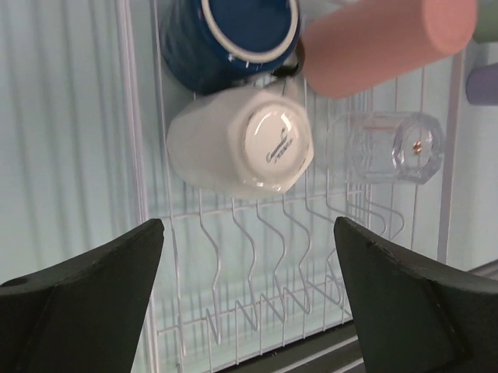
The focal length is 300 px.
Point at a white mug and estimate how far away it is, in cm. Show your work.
Position in the image: (239, 143)
Opposite edges: (229, 89), (249, 198)
Span in pixels = √((249 - 229)² + (198 - 89)²) = 111 px
Physical span ≈ 7.0 cm
Distance = focal length · physical span / span in pixels = 300 · 7.0 / 111 = 18.9 cm
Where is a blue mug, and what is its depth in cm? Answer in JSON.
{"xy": [219, 43], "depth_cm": 19.1}
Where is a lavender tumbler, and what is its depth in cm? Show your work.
Position in the image: (481, 88)
Opposite edges: (482, 67), (482, 105)
Span in pixels = 105 - 67 = 38 px
Physical span ≈ 5.9 cm
Distance = focal length · physical span / span in pixels = 300 · 5.9 / 38 = 46.6 cm
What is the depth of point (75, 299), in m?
0.077
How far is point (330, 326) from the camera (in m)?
0.415
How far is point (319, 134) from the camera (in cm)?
36.4
